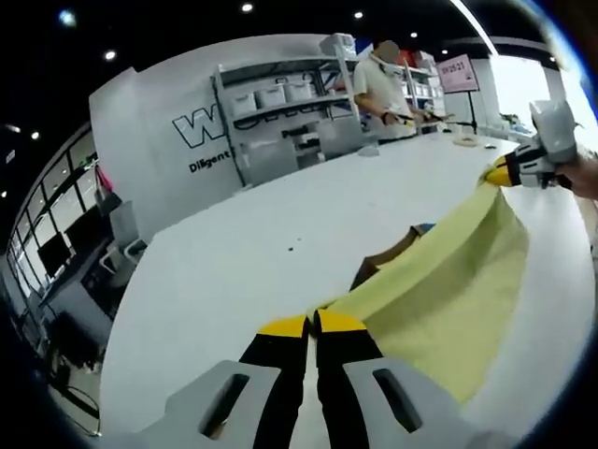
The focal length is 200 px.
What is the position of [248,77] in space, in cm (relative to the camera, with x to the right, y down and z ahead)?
(-69.2, -181.8, 189.9)

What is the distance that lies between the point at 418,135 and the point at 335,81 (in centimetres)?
191.1

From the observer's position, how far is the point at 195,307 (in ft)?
0.938

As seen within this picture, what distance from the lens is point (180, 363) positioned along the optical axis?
18.5cm

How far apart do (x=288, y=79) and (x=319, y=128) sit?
112.8cm

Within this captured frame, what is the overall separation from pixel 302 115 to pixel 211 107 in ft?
4.192

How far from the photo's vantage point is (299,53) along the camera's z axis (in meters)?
2.185

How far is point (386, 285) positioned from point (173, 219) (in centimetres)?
261.4

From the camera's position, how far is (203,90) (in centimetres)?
185.4

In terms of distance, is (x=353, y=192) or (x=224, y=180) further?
(x=224, y=180)

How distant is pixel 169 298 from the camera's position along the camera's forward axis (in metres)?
0.317

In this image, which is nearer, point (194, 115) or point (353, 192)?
point (353, 192)

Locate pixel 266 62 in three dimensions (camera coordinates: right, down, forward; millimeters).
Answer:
(-399, -1738, 1585)

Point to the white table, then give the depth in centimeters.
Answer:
[242, 253], 41.1 centimeters

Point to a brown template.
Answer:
(389, 258)

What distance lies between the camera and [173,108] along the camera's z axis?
174.8 centimetres

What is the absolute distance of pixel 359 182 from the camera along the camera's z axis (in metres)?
0.610

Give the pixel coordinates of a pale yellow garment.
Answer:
[448,290]

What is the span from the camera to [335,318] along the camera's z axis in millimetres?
97

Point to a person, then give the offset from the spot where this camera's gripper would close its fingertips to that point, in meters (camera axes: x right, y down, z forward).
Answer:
[378, 79], offset (0.535, -1.071, 0.938)

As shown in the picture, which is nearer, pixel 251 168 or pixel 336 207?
pixel 336 207
